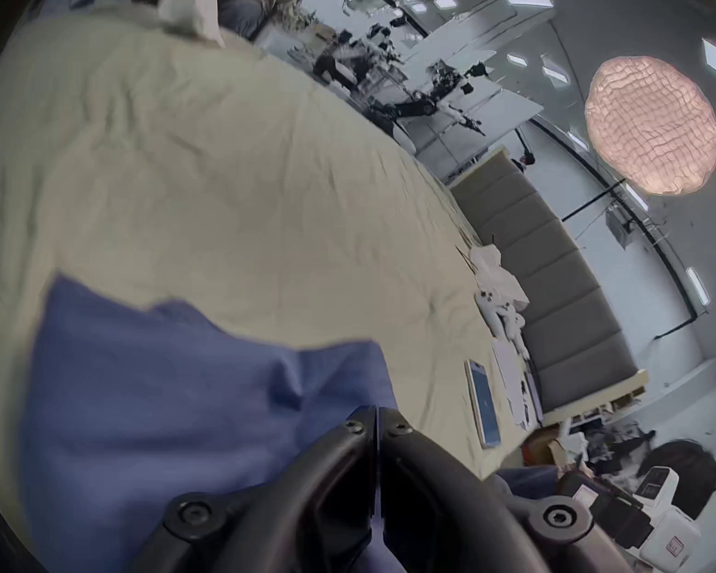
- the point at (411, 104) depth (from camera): 2.189 m.
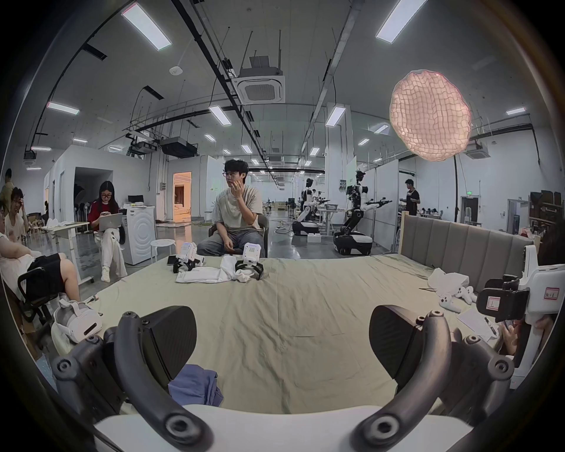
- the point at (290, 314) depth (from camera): 0.567 m.
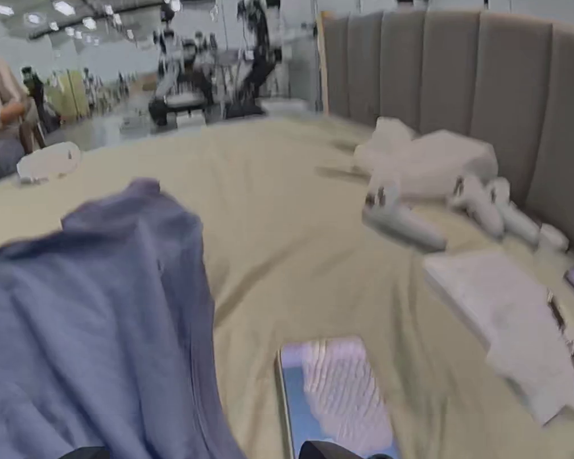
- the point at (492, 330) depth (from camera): 0.260 m.
